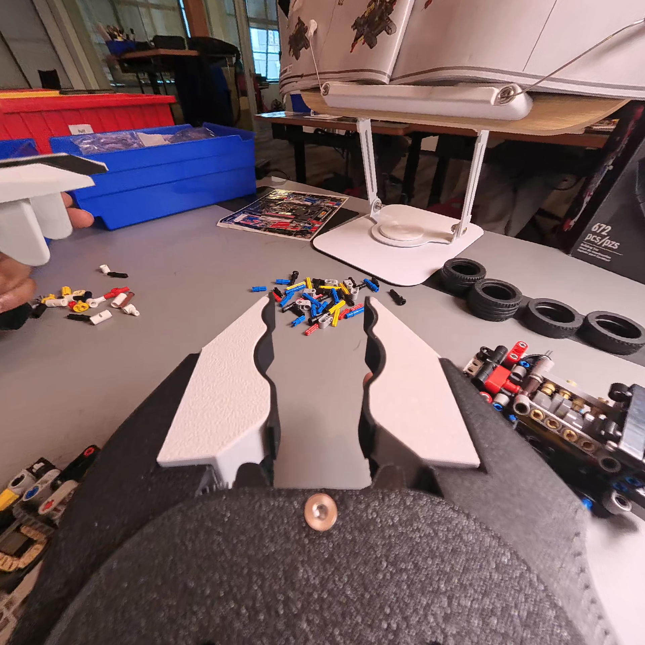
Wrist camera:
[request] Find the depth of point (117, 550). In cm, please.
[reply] 4.6
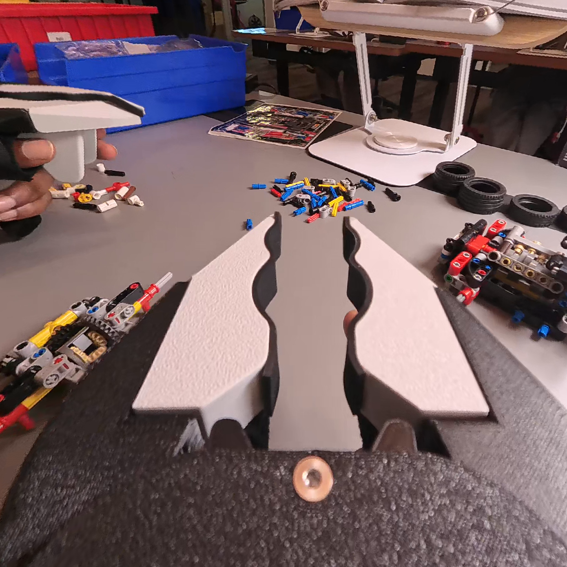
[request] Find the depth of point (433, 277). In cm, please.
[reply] 25.1
